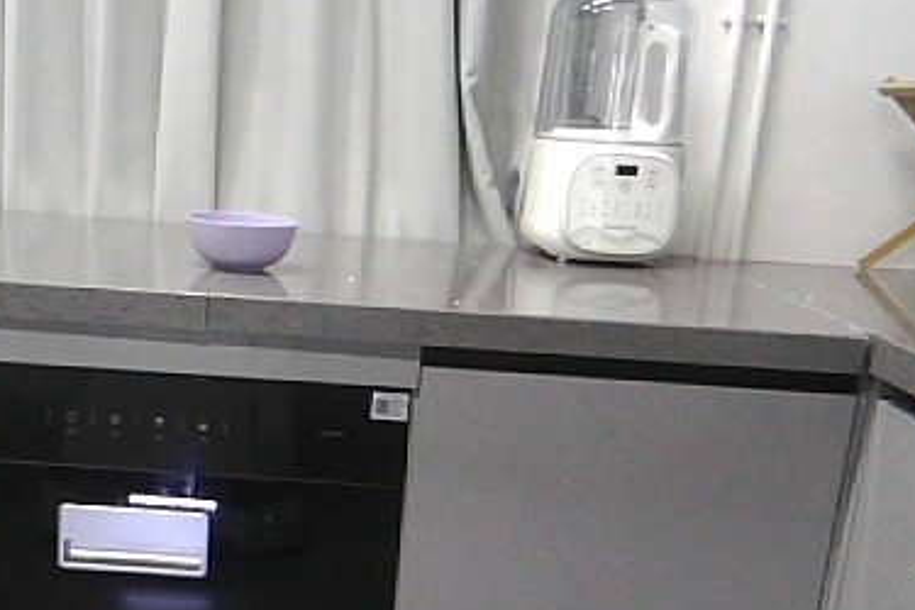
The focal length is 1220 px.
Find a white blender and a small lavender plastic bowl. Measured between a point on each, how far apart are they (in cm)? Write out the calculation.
White blender: pixel (606, 157), depth ≈ 163.7 cm
Small lavender plastic bowl: pixel (237, 242), depth ≈ 138.1 cm
Offset across the image ≈ 49.8 cm
Depth offset = 163.7 − 138.1 = 25.6 cm
Distance = √(offset across the image² + depth offset²) = √(49.8² + 25.6²) = 56.0 cm
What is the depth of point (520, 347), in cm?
127.1
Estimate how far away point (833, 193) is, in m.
1.85
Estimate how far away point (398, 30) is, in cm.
181.4
